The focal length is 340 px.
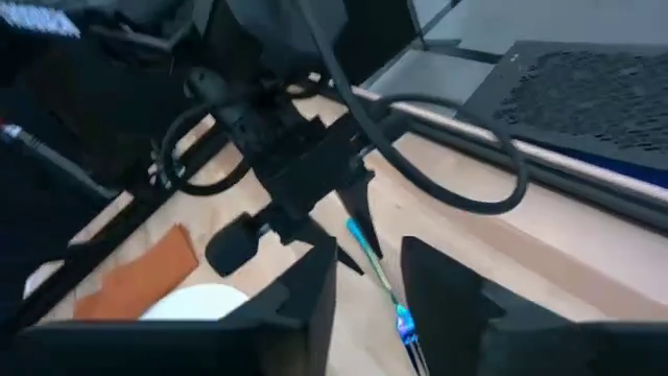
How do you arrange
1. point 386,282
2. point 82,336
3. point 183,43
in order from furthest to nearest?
1. point 386,282
2. point 183,43
3. point 82,336

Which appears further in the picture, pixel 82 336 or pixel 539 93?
pixel 539 93

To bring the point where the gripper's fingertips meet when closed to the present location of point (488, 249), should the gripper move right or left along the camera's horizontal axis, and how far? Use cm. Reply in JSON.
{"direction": "right", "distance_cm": 13.8}

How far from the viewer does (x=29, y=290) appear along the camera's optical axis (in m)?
0.72

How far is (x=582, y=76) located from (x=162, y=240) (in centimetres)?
77.1

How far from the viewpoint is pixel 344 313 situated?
1.171ft

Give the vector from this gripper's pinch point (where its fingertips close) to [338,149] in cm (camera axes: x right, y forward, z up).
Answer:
(-0.9, 10.2, 4.3)

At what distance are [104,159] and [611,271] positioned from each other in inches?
26.74

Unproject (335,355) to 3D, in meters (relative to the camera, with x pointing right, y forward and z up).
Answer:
(0.000, 0.335, -0.165)

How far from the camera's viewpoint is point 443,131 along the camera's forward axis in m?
0.43

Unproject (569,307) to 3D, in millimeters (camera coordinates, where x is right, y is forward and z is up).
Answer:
(187, 269, -95)

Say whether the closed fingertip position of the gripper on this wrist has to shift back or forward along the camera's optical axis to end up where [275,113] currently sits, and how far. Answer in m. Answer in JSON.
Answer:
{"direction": "forward", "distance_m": 0.133}

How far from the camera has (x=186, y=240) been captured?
55.5cm

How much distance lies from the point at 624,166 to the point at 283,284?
1.869 ft

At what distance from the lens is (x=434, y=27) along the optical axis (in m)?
1.97

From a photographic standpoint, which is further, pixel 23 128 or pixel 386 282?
pixel 23 128

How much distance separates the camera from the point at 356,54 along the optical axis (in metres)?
1.73

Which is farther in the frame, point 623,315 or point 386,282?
point 386,282

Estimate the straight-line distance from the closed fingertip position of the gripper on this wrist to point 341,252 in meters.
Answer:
0.18

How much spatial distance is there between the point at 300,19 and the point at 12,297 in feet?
2.99

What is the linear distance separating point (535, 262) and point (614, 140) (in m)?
0.32

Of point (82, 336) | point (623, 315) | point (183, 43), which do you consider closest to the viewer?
point (82, 336)

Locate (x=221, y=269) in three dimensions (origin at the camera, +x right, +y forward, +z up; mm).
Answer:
(-81, 240, -57)

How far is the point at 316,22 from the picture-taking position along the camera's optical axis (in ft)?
0.59

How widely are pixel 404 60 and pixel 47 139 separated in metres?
1.67

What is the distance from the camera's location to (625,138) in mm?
477

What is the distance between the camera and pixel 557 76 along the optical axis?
0.60 m
